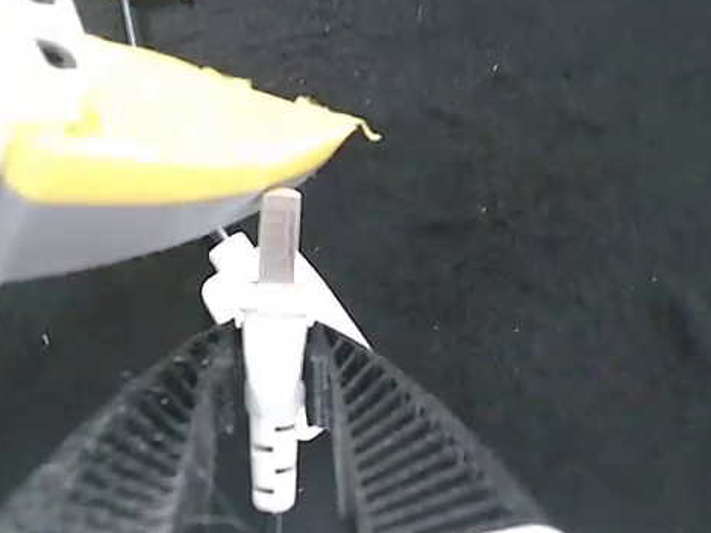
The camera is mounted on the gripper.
| depth reading for the white two-prong plug near (269, 350) | 4.5 inches |
| the point at (294, 61) depth value | 8.2 inches |
| the point at (196, 321) observed depth | 7.6 inches |
| camera range to the point at (76, 143) | 2.7 inches |
